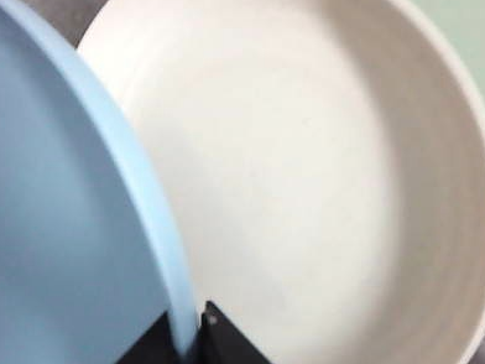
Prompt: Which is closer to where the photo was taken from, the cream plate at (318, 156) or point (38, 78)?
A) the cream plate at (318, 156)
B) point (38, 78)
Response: B

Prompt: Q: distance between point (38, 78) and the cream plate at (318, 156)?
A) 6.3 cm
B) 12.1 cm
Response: B

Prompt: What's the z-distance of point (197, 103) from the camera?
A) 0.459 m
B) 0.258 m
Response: B

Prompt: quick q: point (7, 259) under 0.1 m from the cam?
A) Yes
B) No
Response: B

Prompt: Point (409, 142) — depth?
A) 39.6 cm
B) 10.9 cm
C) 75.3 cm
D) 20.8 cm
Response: D

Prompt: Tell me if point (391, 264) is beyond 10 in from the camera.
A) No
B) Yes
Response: A

